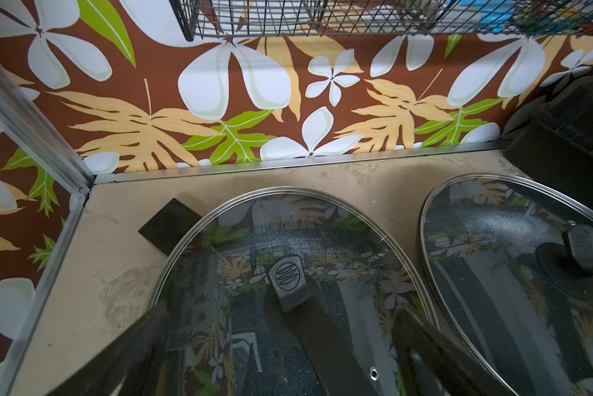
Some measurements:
left/right distance from the fingertips to the lid at (549, 267)
(in centimetres) Roughly is fine. Number only. Count right as positive.
31
Is the gripper going to be short of the lid at (549, 267) even after moving 8cm in the direction it points?
yes
